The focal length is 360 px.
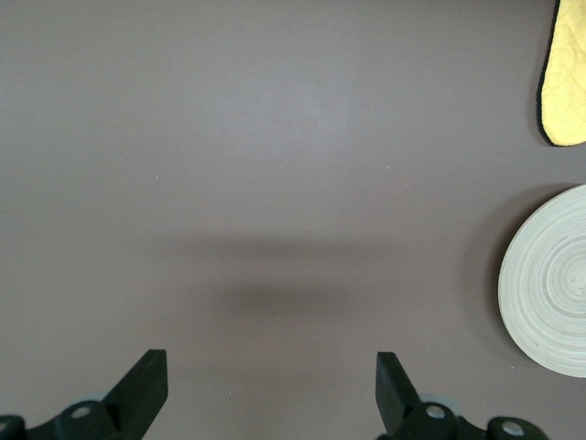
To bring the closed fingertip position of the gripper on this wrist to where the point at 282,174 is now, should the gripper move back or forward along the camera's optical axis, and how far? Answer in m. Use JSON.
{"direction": "forward", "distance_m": 0.352}

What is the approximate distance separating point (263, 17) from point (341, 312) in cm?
43.9

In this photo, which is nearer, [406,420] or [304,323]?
[406,420]

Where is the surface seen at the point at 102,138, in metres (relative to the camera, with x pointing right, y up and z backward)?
(-0.278, 0.122, -0.506)

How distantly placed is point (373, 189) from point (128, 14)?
417mm

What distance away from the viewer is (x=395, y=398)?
11.9 cm

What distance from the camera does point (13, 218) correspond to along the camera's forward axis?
0.521 meters

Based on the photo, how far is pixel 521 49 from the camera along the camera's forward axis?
495mm

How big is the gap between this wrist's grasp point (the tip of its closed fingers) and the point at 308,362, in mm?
427

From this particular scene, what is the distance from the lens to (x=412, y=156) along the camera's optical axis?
515mm

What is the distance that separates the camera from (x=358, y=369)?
0.563 metres

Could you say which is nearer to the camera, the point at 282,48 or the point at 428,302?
the point at 282,48

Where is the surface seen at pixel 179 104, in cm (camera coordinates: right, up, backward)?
(-16.4, 16.9, -50.0)

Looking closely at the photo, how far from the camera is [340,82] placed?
49.8cm

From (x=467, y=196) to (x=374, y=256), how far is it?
0.164 metres

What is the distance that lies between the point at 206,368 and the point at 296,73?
0.467 meters

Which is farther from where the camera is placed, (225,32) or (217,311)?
(217,311)

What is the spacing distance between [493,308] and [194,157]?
20.10 inches

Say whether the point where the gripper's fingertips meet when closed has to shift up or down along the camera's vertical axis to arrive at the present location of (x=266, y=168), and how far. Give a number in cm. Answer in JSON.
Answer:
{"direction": "up", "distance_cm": 14.3}

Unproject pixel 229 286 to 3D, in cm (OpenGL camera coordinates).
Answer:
(-10.1, -9.5, -54.1)

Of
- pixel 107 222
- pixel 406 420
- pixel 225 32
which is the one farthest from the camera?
pixel 107 222

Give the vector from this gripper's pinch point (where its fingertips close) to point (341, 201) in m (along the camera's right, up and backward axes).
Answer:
(0.077, 0.096, -0.358)

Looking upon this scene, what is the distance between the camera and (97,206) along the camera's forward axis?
1.706ft

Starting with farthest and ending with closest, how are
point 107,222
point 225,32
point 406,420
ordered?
point 107,222
point 225,32
point 406,420

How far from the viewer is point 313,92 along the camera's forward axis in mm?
500

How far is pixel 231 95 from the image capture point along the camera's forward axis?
49.9 cm

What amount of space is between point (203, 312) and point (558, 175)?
1.879 ft
